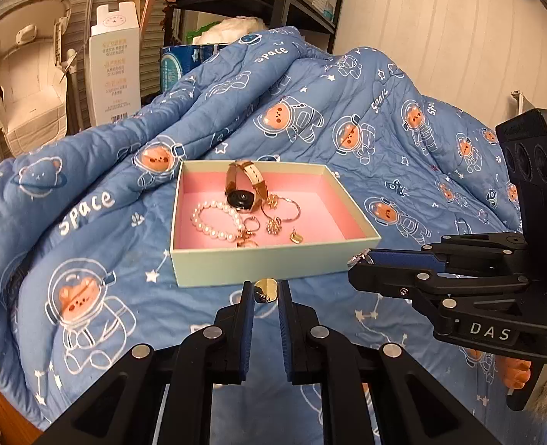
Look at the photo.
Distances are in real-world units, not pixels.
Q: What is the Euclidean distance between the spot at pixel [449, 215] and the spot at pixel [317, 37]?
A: 129.2 centimetres.
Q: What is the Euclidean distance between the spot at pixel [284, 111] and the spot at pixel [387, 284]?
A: 31.5 centimetres.
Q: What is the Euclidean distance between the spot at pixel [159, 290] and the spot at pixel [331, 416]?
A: 18.1 centimetres.
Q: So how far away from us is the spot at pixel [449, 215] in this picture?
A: 36.9 centimetres.
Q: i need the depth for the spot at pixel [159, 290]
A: 18.3 centimetres.
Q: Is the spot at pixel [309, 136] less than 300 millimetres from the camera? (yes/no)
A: No.
